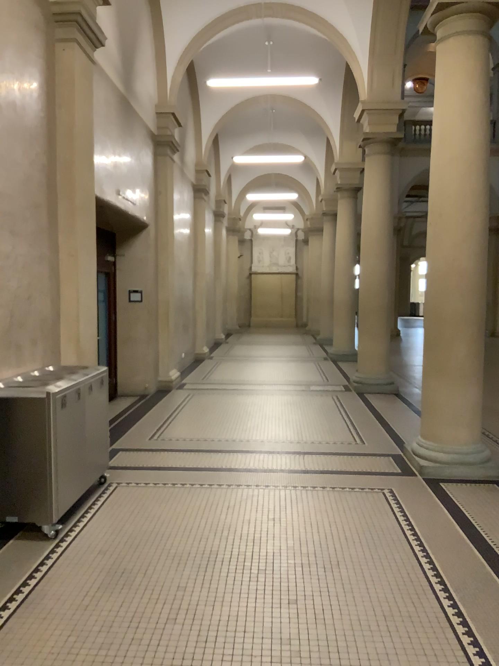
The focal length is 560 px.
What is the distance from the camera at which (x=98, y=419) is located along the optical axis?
15.6 ft

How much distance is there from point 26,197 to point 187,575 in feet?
10.1

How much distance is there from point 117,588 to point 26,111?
3534 millimetres

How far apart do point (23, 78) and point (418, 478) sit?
4587 millimetres

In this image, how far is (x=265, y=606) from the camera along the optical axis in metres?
2.93

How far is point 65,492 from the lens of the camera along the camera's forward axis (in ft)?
12.7

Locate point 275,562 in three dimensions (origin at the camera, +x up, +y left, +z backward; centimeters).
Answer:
(-143, -16, -338)

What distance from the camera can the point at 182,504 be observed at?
423cm

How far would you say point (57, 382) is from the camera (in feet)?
13.0

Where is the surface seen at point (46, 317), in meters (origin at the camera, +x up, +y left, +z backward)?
(0.07, 1.73, -4.78)

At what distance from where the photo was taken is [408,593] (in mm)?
3033

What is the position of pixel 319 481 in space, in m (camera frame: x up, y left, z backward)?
(-1.33, -0.61, -4.75)

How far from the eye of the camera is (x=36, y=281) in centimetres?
459

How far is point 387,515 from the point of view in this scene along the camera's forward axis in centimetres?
405

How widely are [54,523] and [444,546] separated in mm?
2579

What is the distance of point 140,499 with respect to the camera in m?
4.34

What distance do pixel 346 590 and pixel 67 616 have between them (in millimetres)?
1473
